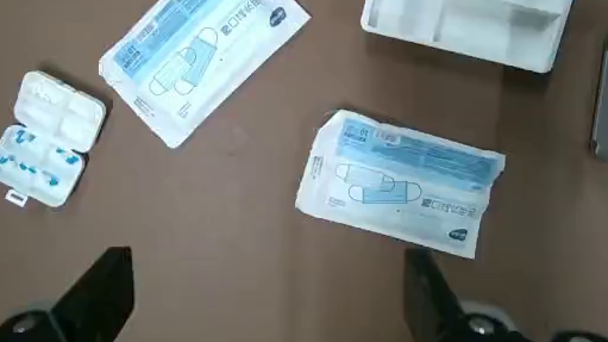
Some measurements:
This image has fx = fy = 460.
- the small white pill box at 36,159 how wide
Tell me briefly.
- Measured across, the small white pill box at 36,159 comes to 0.109 metres.
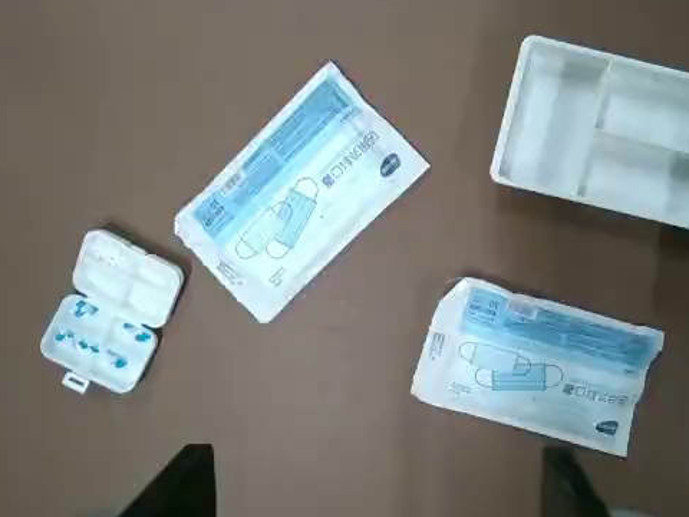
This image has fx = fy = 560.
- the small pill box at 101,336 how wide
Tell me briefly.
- Measured across, the small pill box at 101,336 comes to 0.110 metres.
